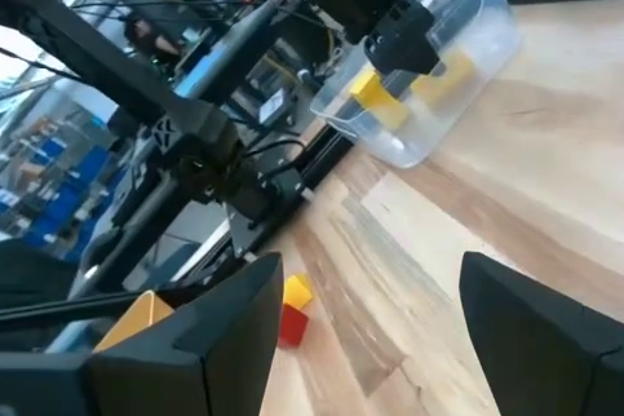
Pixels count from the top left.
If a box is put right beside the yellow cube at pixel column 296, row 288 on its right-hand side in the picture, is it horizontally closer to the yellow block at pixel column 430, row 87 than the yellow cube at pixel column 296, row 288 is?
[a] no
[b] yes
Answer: [b]
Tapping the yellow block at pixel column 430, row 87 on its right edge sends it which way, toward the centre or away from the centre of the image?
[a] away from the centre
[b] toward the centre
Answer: [b]
